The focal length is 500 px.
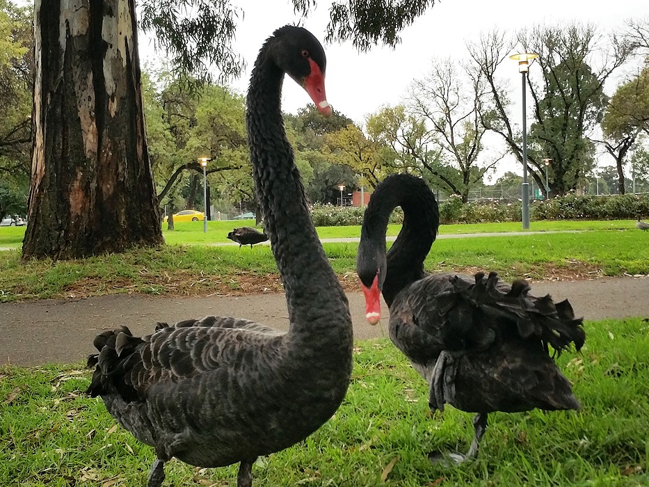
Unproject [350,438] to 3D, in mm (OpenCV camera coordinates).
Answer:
(127, 939, 2386)

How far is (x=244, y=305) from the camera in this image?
497cm

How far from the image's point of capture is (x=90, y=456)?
2.27 m

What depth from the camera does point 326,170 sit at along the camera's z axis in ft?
126

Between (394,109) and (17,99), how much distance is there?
2082 cm

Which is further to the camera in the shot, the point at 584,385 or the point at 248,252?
the point at 248,252

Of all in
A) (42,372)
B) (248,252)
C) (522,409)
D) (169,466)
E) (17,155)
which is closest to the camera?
(522,409)

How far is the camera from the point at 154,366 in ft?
5.59

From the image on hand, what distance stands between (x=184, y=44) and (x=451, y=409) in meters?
7.35

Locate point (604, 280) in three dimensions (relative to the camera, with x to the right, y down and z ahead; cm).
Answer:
(343, 46, 606)

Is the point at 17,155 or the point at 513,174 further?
the point at 513,174

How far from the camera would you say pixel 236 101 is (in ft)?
71.8

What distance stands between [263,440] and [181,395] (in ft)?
0.96

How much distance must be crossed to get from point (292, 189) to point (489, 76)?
96.2ft

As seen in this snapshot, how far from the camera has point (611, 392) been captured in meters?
2.46

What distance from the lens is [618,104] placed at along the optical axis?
2807 centimetres

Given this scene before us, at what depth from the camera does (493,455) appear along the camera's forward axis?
84.0 inches

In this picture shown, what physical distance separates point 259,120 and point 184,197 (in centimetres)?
4402

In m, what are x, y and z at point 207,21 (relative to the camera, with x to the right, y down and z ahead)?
(-1.85, -3.53, 7.88)

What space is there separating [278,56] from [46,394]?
7.86 feet

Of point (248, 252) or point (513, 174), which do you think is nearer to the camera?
point (248, 252)

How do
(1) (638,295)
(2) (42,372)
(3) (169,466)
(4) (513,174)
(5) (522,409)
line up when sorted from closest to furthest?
(5) (522,409), (3) (169,466), (2) (42,372), (1) (638,295), (4) (513,174)

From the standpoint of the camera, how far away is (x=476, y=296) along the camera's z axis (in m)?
1.88
